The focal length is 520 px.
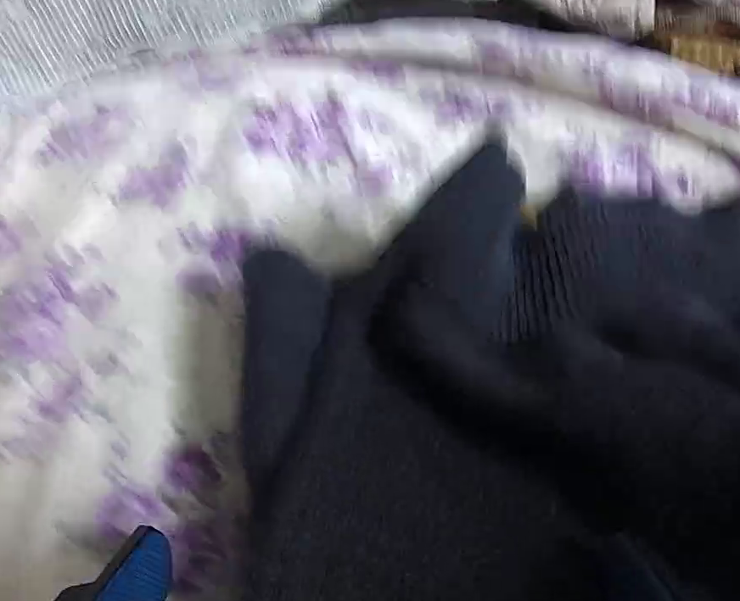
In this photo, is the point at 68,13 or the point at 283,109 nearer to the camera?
the point at 283,109

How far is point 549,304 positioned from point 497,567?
0.287 ft

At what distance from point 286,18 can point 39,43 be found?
0.822 feet

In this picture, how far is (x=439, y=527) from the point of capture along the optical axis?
0.107 meters

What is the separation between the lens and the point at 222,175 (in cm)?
23.2

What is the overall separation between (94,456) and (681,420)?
0.159 meters

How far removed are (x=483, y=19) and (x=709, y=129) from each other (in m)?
0.266

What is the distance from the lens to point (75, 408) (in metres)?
0.148

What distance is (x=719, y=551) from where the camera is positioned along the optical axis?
0.086 metres

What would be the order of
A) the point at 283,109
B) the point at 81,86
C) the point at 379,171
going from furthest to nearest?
the point at 81,86
the point at 283,109
the point at 379,171

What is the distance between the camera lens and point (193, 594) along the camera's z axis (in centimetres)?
10.8

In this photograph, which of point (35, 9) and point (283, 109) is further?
point (35, 9)

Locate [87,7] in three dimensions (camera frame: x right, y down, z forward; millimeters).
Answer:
(-263, -291, 388)

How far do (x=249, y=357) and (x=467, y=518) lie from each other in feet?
0.231

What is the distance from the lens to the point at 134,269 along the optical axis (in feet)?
0.635

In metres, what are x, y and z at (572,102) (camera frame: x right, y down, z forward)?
(0.108, -0.112, 0.259)

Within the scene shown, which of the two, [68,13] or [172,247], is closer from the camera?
[172,247]

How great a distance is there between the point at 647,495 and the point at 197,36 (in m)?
0.492

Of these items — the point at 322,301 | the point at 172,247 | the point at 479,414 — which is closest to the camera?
the point at 479,414

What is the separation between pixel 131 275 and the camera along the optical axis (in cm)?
19.1

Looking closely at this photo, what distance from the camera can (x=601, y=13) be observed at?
392 mm

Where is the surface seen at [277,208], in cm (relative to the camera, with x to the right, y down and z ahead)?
(-3.9, -3.9, 21.7)

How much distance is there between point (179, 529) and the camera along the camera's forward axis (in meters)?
0.119
